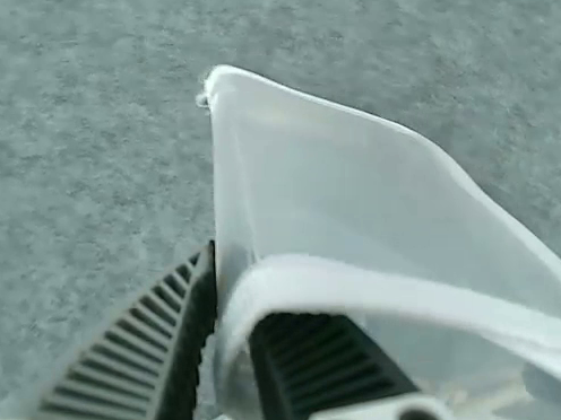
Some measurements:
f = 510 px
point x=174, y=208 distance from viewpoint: 261 millimeters
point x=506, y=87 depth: 295 millimeters
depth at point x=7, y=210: 251 millimeters
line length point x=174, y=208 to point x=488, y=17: 213 millimeters
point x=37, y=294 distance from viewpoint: 246 millimeters
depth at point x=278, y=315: 106 millimeters
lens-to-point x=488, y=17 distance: 303 millimeters
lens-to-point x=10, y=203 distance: 252 millimeters
